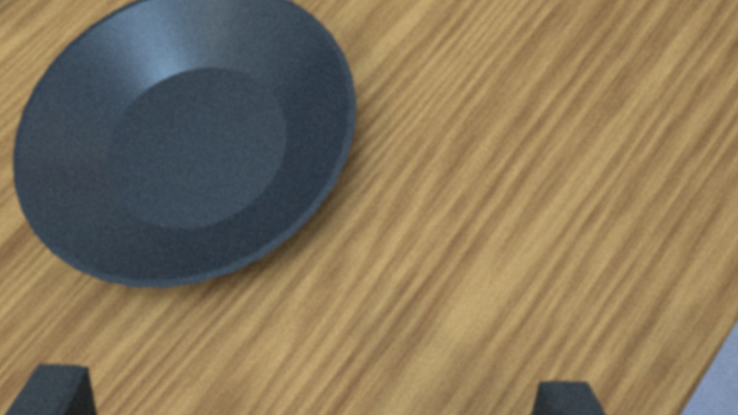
Aligning the claw with the plate @ (184,135) in the gripper frame takes 2.5 inches to the left and 0.1 inches up.
To point right at the point at (202,0), I need to shift 2.2 inches to the left and 2.1 inches up.
Looking down the gripper's axis, the fingertips are behind the plate @ (184,135) by 6.6 inches.
The fingertips would draw even with the point at (202,0) after a forward move of 8.1 inches.
